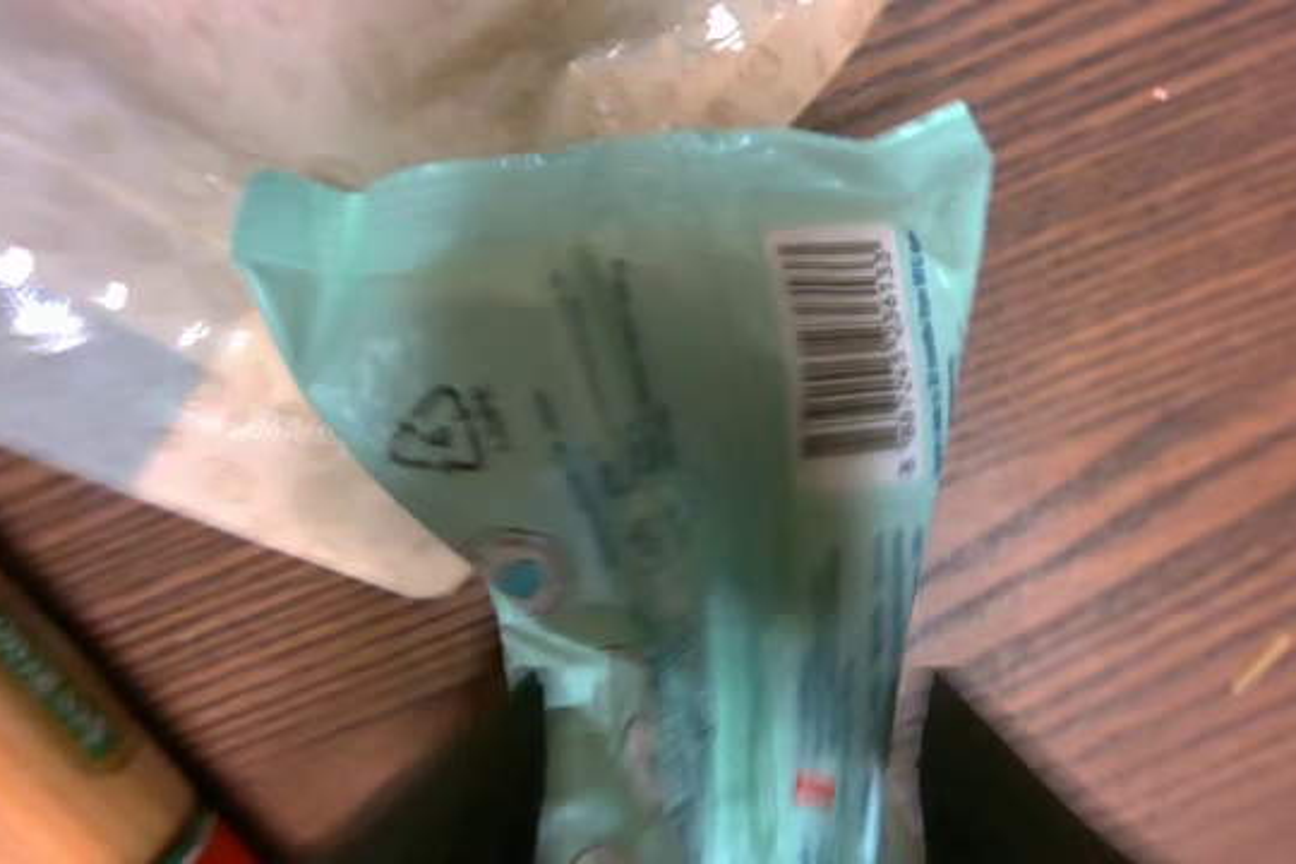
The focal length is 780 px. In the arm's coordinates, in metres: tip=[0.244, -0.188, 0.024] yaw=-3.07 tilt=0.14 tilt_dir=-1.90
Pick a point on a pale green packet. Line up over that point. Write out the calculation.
Pale green packet: at (620, 334)
Where the gripper would land: (714, 710)
Offset right in the picture ≈ -0.010 m
Offset up in the picture ≈ 0.047 m
Picture right, in the arm's axes = (cos(yaw), sin(yaw)) = (cos(-3.07), sin(-3.07)) = (-0.997, -0.072)
Picture up, in the arm's axes = (-sin(yaw), cos(yaw)) = (0.072, -0.997)
Move = offset right × picture right + offset up × picture up = -0.010 × (-0.997, -0.072) + 0.047 × (0.072, -0.997) = (0.013, -0.046) m
Goal = tip + move = (0.244, -0.188) + (0.013, -0.046) = (0.257, -0.234) m
Distance to move = √(0.013² + (-0.046)²) = 0.048 m
Already lined up (within 0.02 m)? 0.048 ≥ 0.02, so no
